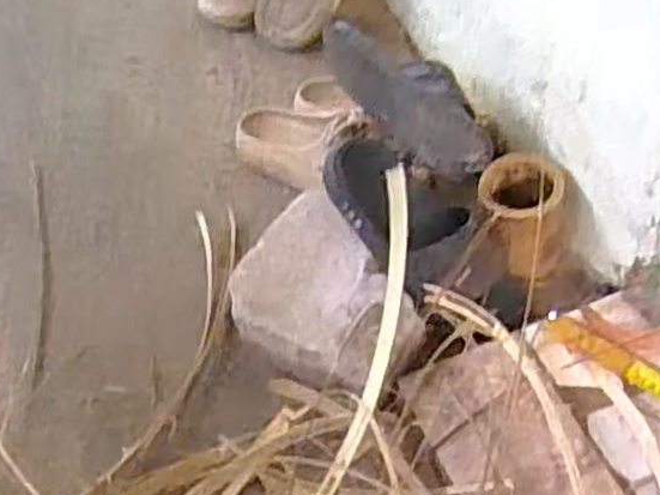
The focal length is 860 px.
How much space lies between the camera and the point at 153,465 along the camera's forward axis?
0.804 metres

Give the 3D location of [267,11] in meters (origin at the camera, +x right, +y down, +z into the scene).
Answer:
(-0.083, -0.311, 1.158)

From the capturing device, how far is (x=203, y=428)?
0.839 metres

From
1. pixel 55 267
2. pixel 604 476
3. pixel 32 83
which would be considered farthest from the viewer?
pixel 32 83

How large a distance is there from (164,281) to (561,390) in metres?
0.436

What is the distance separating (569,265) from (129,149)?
547mm

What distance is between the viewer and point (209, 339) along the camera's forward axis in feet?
2.920

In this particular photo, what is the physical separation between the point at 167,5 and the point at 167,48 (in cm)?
9.1

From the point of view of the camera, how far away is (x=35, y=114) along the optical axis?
1119 mm

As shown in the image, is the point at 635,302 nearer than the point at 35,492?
No

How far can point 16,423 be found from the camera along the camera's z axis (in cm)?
84.2

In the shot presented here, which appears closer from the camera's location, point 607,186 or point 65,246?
point 607,186

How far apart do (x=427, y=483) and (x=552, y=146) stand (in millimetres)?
368

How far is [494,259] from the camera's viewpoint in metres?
0.846

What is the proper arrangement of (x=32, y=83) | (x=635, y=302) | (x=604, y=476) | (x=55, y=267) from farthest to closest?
(x=32, y=83) > (x=55, y=267) > (x=635, y=302) > (x=604, y=476)

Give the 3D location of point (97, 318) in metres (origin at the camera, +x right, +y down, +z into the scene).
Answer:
(-0.250, 0.077, 0.925)

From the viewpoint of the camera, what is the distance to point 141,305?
0.932 m

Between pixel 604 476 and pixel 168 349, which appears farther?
pixel 168 349

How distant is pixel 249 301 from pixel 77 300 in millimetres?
211

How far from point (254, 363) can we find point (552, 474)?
31.7cm

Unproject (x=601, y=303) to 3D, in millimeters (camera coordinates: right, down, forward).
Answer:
(277, 58, 877)

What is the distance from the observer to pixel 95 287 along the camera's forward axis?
952mm

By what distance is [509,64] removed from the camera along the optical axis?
3.101 feet
